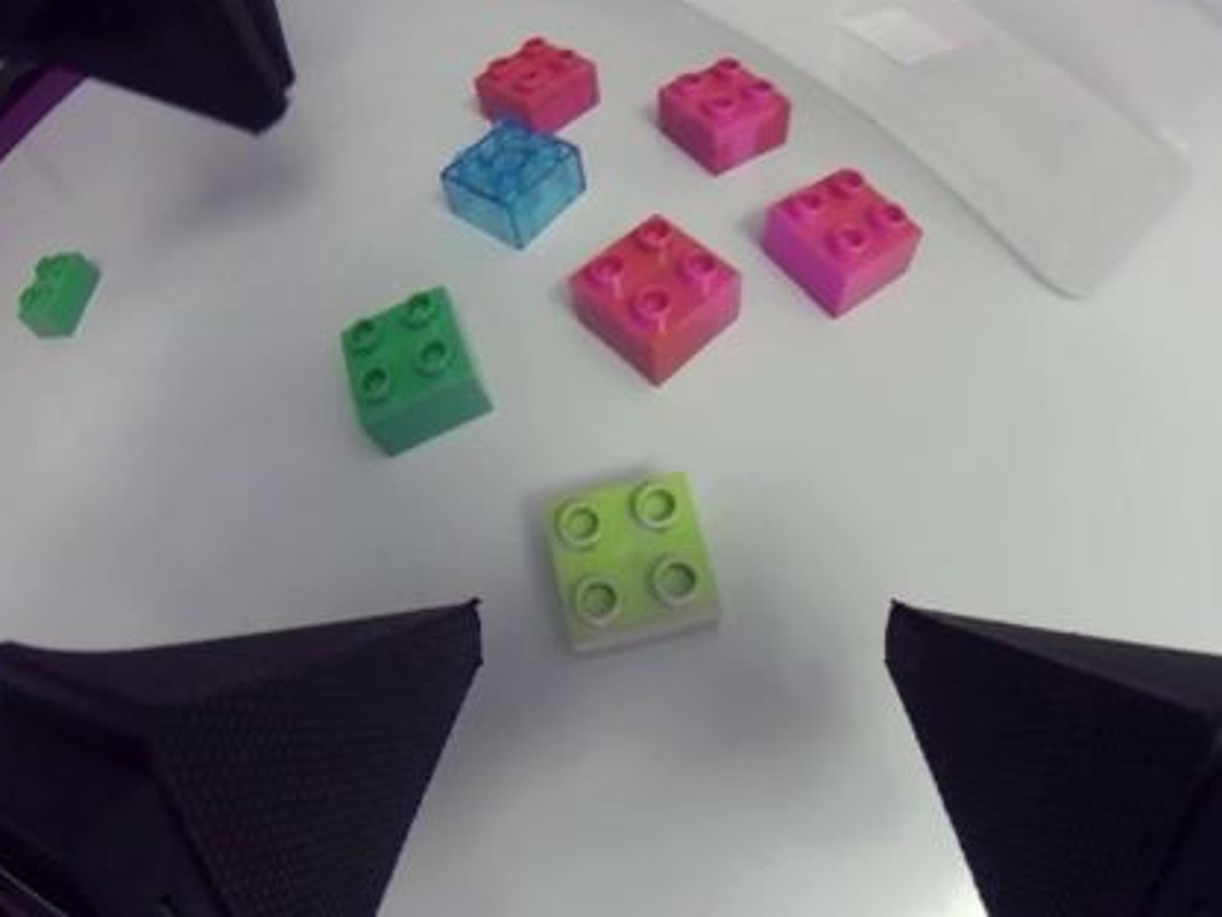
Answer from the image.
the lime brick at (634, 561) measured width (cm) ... 3
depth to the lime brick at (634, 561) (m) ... 0.13
